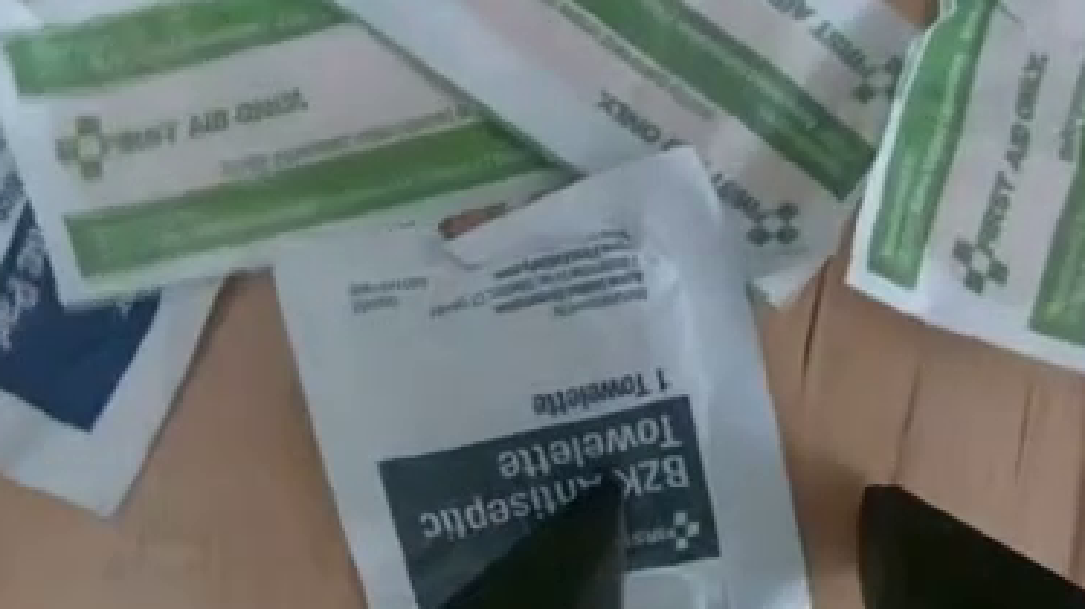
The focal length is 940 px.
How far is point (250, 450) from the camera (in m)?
0.091
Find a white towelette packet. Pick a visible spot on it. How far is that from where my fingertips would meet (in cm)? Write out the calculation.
Where the fingertips would meet: pixel (752, 518), depth ≈ 10.9 cm
White towelette packet: pixel (546, 430), depth ≈ 9.0 cm
Ahead = object depth - fingertip depth = 9.0 - 10.9 = -1.9 cm
Right of the fingertips ≈ -2.2 cm
Down from the fingertips ≈ -1.2 cm
Distance = √(ahead² + right² + down²) = √((-1.9)² + (-2.2)² + (-1.2)²) = 3.1 cm
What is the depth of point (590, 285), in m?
0.088
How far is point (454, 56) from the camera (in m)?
0.086
